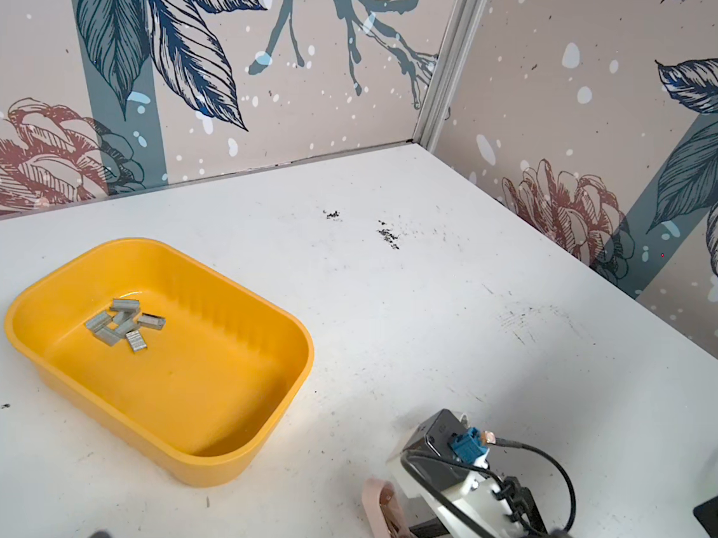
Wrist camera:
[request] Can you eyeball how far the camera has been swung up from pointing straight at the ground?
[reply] 53 degrees.
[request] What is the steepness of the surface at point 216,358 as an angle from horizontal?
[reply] 0 degrees.
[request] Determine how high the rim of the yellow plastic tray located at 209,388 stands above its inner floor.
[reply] 6.4cm.
